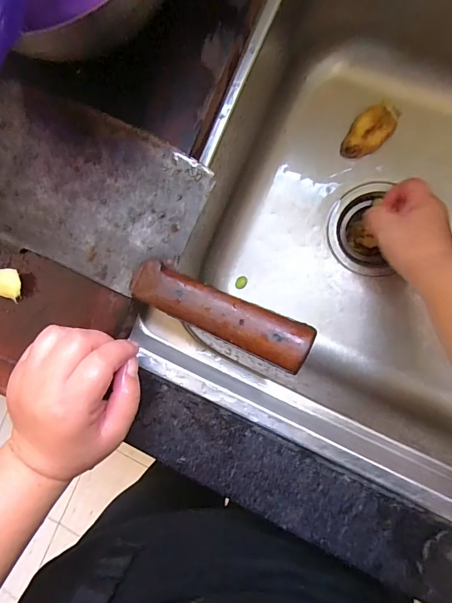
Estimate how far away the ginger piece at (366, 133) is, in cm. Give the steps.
Endpoints: (394, 106), (343, 157)
Real span ≈ 8.1 cm
Span in the image = √((394 − 343)² + (157 − 106)²) = 72 px
Focal length ≈ 390 px
Depth = focal length × real span ÷ span in the image = 390 × 8.1 ÷ 72 = 43.9 cm
